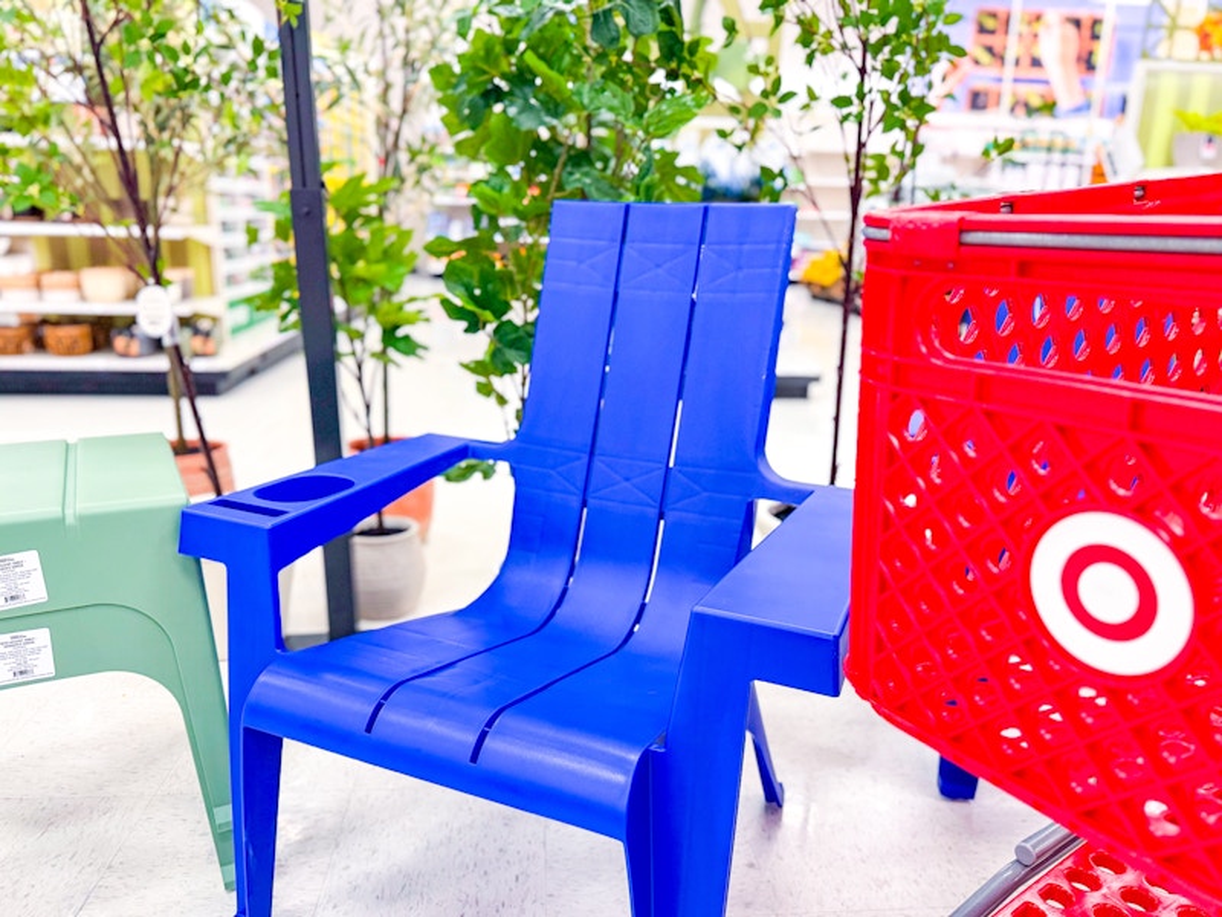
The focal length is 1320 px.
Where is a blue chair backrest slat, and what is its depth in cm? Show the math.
Location: (721, 413)
Opposite edges: (675, 654), (758, 208)
Size in pixels = √((758 − 675)² + (654 − 208)²) = 454 px
Actual size ≈ 74.2 cm
Depth = focal length × actual size ÷ size in pixels = 1320 × 74.2 ÷ 454 = 215.7 cm
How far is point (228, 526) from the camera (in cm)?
180.5
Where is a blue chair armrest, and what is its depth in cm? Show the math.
Location: (316, 500)
Opposite edges: (179, 549), (503, 445)
Size in pixels = √((503 − 179)² + (549 − 445)²) = 340 px
Actual size ≈ 48.9 cm
Depth = focal length × actual size ÷ size in pixels = 1320 × 48.9 ÷ 340 = 189.8 cm
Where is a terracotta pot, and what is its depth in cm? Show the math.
Location: (410, 499)
Opposite edges: (362, 439), (428, 538)
Size in pixels = √((428 − 362)² + (538 − 439)²) = 119 px
Actual size ≈ 29.8 cm
Depth = focal length × actual size ÷ size in pixels = 1320 × 29.8 ÷ 119 = 330.6 cm
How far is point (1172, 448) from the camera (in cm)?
123.7
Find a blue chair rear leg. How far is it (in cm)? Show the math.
Location: (764, 754)
Opposite edges: (752, 685), (778, 807)
Size in pixels = √((778 − 752)² + (807 − 685)²) = 125 px
Actual size ≈ 21.2 cm
Depth = focal length × actual size ÷ size in pixels = 1320 × 21.2 ÷ 125 = 223.9 cm
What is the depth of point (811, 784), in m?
2.37
